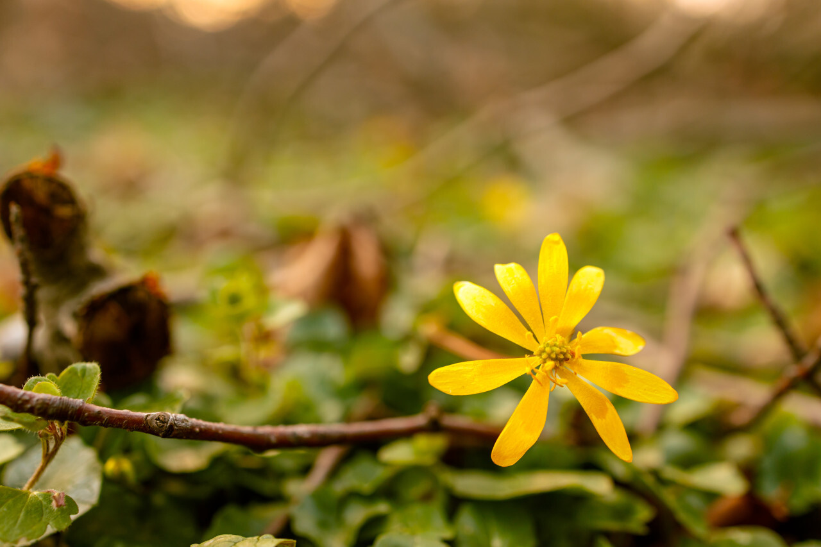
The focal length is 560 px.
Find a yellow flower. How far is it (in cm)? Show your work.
Location: (551, 351)
Endpoints: (457, 283), (632, 453)
Apparent size = √((632 - 457)² + (453 - 283)²) = 244 px
Real size ≈ 3.6 cm
Depth = focal length · real size / apparent size = 560 · 3.6 / 244 = 8.3 cm
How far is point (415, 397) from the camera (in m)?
0.118
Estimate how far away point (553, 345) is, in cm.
8.4
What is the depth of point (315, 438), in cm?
8.5
